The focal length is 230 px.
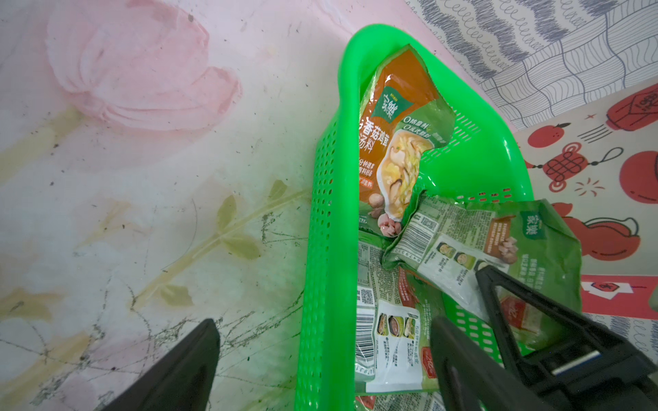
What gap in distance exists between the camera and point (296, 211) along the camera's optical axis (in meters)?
0.21

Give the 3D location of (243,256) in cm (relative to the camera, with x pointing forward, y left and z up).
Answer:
(17.5, 6.1, -3.9)

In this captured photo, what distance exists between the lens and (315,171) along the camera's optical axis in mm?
213

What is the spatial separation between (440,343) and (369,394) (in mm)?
134

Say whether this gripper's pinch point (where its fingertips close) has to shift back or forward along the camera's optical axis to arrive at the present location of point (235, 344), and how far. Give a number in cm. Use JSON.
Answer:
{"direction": "forward", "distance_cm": 6.5}

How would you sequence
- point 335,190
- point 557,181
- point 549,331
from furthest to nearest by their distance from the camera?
point 557,181 → point 549,331 → point 335,190

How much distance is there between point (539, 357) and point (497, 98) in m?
0.60

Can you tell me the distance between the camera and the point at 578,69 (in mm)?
469

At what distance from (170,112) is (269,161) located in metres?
0.08

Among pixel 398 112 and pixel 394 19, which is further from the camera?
pixel 394 19

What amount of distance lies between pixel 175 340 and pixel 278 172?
132 millimetres

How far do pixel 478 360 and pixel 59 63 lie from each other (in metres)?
0.25

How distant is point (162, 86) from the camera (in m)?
0.17

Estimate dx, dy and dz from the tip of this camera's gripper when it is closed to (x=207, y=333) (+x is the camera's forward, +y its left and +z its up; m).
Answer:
(-0.009, 0.044, 0.004)

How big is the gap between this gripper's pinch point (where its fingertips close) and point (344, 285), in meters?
0.02

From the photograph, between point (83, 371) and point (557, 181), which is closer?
point (83, 371)

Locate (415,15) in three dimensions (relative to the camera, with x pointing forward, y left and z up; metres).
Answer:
(0.405, -0.160, 0.305)

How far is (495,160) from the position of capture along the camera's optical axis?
0.26 metres

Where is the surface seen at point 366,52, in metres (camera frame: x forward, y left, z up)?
(0.150, -0.027, 0.090)

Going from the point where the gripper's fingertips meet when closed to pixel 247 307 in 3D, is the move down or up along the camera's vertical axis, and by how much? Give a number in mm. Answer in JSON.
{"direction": "down", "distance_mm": 23}

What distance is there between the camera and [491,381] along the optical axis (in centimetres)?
6.3

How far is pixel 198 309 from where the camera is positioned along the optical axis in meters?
0.15

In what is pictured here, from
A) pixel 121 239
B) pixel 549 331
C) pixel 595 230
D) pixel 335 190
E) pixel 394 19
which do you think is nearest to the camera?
pixel 335 190

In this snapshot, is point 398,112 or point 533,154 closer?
point 398,112

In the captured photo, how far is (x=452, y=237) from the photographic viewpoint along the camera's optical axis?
224mm

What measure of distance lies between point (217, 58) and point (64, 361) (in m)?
0.21

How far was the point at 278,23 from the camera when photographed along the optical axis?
23.5 centimetres
